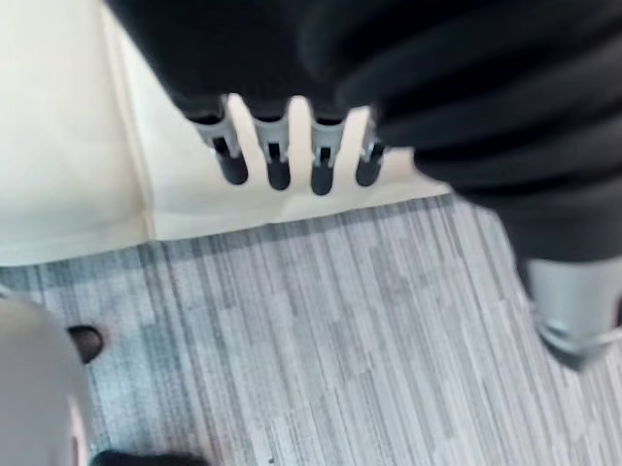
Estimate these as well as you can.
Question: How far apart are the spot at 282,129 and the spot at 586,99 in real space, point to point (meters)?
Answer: roughly 0.12 meters

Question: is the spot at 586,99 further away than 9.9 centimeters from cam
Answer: no

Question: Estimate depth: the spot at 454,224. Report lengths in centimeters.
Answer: roughly 89 centimeters

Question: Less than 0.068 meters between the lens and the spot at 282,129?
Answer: no

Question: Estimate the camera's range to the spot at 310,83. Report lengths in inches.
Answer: roughly 3 inches

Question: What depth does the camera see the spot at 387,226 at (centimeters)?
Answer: roughly 77 centimeters

